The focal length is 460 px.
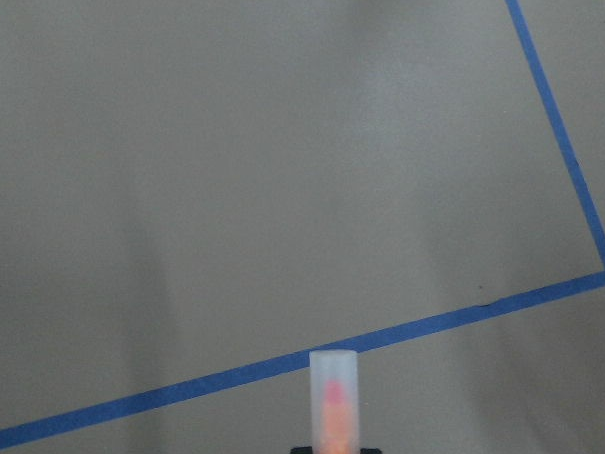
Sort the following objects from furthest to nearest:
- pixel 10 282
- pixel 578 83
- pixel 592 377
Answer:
pixel 578 83 > pixel 592 377 > pixel 10 282

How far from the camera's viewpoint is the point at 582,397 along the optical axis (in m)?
0.295

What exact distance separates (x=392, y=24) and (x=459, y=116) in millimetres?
82

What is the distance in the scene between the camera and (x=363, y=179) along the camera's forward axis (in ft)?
1.001

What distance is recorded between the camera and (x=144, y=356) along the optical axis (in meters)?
0.266

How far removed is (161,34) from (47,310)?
187 mm

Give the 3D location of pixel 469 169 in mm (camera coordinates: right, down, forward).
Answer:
(114, -39, 317)

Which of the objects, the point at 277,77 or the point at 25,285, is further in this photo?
the point at 277,77

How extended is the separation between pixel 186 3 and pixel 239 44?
1.80 inches

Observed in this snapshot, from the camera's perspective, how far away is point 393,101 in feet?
1.048

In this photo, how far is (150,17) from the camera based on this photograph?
0.308m

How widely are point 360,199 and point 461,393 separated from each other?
13.6 cm

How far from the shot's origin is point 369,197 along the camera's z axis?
30.3cm

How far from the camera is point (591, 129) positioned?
0.336 m

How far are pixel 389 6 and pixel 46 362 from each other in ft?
1.053

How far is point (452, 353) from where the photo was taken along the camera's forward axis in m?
0.290

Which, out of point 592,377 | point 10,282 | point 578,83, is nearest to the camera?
point 10,282

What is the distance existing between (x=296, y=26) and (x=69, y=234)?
20.1 centimetres

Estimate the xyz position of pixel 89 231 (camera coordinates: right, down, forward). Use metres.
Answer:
(-0.126, 0.003, 0.276)

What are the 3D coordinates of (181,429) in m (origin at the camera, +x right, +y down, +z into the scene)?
(-0.068, 0.114, 0.261)

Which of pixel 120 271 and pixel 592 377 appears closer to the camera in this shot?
pixel 120 271

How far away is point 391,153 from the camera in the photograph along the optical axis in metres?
0.312

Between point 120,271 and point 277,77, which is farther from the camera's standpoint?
point 277,77
